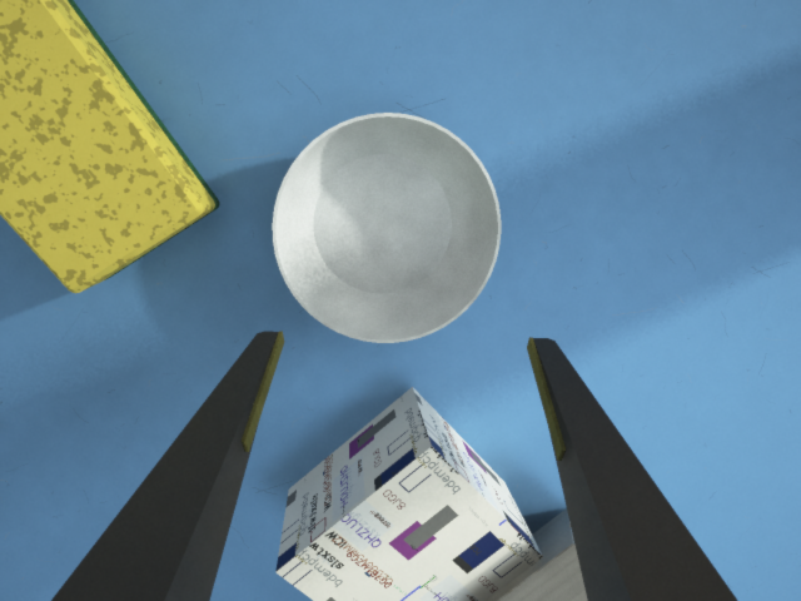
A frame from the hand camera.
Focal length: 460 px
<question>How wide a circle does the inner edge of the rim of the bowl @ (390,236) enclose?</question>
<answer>8 cm</answer>
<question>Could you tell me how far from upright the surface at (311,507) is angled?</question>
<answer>0°</answer>
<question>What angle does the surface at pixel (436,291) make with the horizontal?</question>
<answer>52°</answer>
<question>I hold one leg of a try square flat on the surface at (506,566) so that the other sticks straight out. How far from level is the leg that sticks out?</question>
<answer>90°</answer>
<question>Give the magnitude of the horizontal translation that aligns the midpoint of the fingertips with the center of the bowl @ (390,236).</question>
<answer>3 cm</answer>
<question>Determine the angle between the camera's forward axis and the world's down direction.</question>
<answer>18°</answer>
